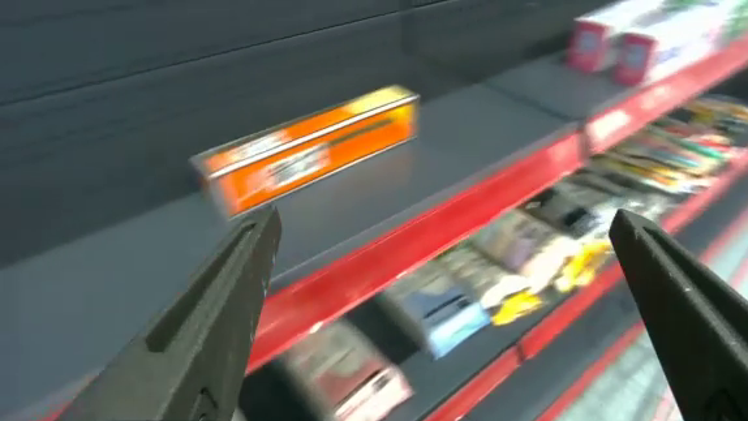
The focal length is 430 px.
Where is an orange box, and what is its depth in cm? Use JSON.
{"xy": [267, 163], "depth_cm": 33.7}
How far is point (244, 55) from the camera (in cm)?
50.4
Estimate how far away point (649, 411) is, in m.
1.190
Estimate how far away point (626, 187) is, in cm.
98.1
